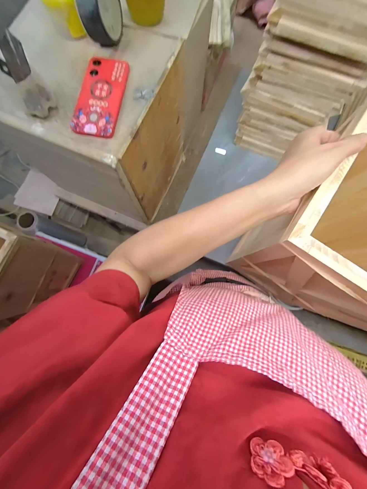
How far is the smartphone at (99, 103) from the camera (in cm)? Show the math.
Edges: (110, 58), (90, 136)
True size parallel to the image plane: about 15.2 cm
Apparent size = sqrt((110 - 90)^2 + (136 - 58)^2) = 81 px
Focal length: about 200 px
Depth = focal length * true size / apparent size = 200 * 15.2 / 81 = 37.5 cm
